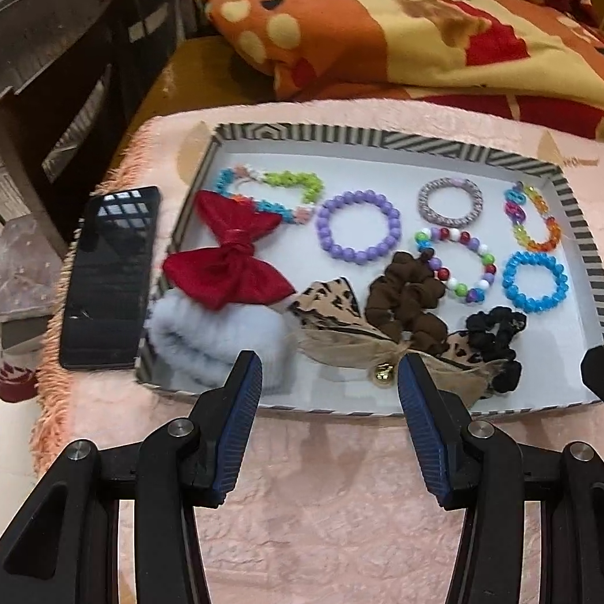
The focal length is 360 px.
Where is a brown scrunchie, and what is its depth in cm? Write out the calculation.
Location: (407, 287)
Edges: (377, 278), (446, 328)
Apparent size = √((446 - 377)² + (328 - 278)²) = 85 px
Physical size ≈ 5.7 cm
Depth = focal length × physical size / apparent size = 360 × 5.7 / 85 = 24.1 cm
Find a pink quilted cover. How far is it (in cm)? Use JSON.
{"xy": [331, 542], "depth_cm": 16.7}
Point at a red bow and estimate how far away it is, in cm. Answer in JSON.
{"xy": [218, 276], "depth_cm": 20.2}
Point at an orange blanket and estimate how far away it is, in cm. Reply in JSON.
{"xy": [337, 29], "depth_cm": 26.3}
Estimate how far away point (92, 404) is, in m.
0.193
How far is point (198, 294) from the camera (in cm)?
18.8
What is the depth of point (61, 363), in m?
0.199
